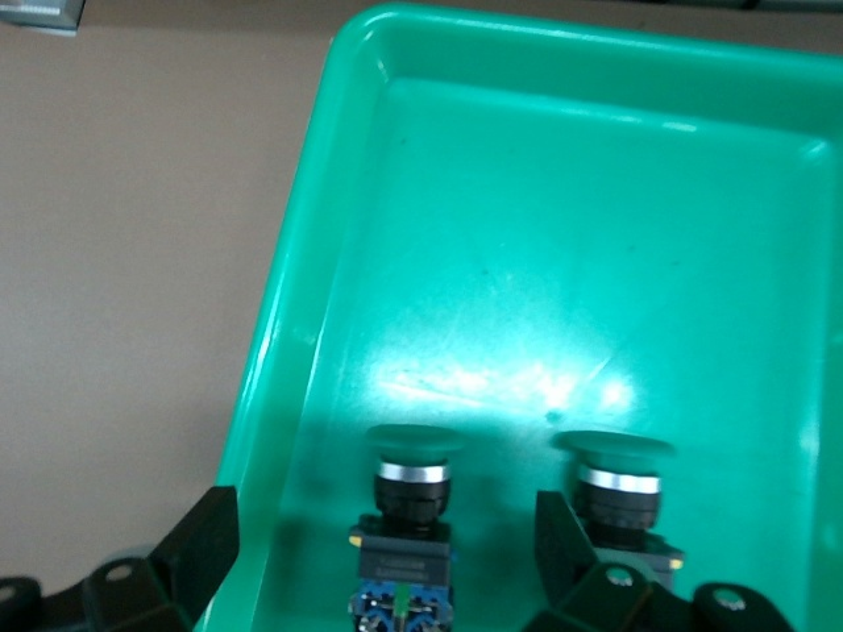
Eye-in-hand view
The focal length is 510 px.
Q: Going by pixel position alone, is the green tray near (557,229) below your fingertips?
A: No.
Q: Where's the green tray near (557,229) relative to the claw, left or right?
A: Right.
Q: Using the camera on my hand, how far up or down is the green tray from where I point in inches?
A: Up: 3.6in.
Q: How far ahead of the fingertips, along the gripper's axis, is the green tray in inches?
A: About 3.0in.
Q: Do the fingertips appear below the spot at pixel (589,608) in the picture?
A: No.
